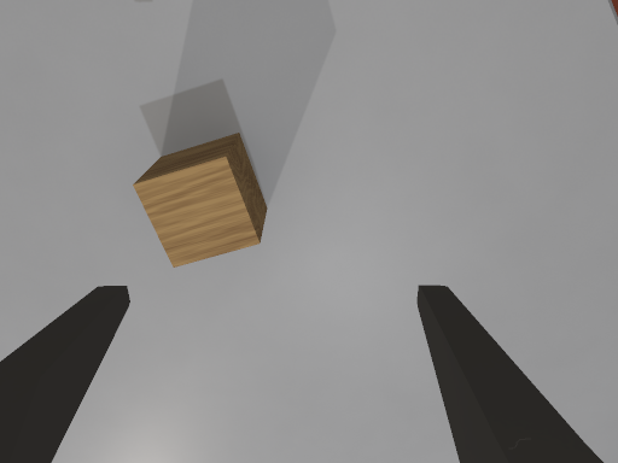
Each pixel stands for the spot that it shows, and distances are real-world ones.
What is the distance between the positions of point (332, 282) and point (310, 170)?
0.056m

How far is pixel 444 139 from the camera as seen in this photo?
19.4 cm

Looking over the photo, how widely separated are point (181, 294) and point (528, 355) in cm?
17.7

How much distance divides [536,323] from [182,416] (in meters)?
0.192

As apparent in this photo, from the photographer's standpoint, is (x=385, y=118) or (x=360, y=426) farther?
(x=360, y=426)

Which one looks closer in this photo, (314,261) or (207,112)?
(207,112)

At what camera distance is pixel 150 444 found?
26.8 centimetres

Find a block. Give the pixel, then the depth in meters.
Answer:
(204,200), 0.168 meters

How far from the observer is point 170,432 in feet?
0.868

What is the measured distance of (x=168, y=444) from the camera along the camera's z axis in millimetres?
268

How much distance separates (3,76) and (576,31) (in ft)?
0.722

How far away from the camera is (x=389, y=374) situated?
24.7 centimetres

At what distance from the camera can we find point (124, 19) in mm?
175

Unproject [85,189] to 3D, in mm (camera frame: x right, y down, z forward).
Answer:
(-97, -18, 203)

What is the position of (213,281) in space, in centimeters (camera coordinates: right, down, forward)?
(-4.5, 2.4, 22.3)

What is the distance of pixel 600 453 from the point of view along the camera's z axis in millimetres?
273

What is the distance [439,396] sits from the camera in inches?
9.98

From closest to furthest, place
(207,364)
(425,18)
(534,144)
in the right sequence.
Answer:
(425,18), (534,144), (207,364)
